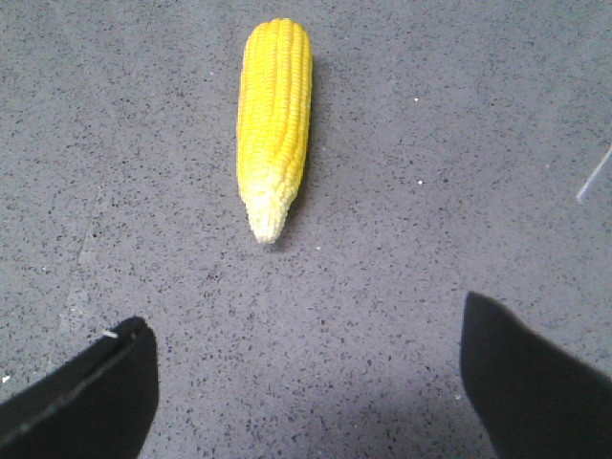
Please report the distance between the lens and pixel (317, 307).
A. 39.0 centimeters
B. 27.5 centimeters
B.
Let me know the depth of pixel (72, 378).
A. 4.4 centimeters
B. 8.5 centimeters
B.
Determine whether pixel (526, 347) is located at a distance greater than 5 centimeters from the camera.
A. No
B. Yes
B.
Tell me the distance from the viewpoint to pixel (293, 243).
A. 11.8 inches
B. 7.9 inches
A.
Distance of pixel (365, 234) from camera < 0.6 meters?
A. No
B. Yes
B.
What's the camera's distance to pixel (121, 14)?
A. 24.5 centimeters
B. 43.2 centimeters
B.
